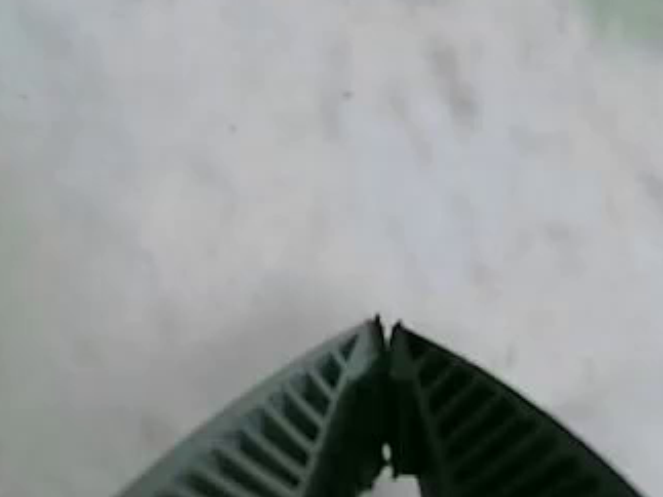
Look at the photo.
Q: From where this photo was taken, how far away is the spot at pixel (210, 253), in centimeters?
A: Somewhere near 15.7 cm.
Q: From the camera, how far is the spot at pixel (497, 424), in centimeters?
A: The camera is 11.0 cm from the spot at pixel (497, 424).
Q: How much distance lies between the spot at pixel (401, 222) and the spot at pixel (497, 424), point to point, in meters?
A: ~0.046 m
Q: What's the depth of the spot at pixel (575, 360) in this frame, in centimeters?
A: The depth is 13.8 cm.
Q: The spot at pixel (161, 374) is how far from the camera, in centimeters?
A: Approximately 15.7 cm.
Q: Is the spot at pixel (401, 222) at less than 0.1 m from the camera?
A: No
